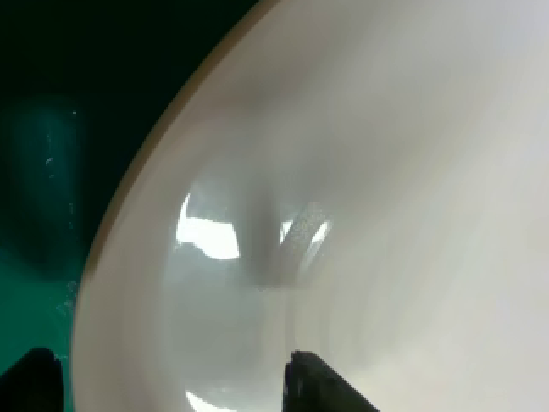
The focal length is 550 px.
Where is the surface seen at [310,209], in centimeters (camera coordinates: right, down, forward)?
(0.6, 0.0, 10.1)

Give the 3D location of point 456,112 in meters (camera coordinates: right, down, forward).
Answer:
(0.029, -0.016, 0.097)

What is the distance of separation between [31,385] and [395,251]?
0.228ft

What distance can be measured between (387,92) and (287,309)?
0.151ft

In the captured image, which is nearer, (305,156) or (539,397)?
(305,156)

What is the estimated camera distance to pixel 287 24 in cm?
8.2

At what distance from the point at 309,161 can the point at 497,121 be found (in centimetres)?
3.2

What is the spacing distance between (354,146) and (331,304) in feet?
0.114

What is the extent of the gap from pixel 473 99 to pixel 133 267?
6.4 cm

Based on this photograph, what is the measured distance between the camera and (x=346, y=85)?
0.089m

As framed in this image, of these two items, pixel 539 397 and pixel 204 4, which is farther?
pixel 539 397

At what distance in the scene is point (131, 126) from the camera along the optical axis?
8.9 centimetres

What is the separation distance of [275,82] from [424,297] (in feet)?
0.190

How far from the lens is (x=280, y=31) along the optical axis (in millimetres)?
82

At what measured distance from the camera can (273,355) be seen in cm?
11.7

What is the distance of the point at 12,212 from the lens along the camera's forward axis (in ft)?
0.304

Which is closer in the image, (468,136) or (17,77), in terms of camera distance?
(17,77)

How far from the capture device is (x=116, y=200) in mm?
94

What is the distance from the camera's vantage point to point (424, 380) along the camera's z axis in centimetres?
13.3

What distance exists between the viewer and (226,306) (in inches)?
4.21

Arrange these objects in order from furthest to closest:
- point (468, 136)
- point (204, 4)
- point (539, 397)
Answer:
point (539, 397)
point (468, 136)
point (204, 4)

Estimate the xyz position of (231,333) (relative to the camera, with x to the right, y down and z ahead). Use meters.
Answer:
(-0.009, 0.025, 0.111)

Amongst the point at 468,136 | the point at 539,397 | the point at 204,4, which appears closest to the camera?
the point at 204,4
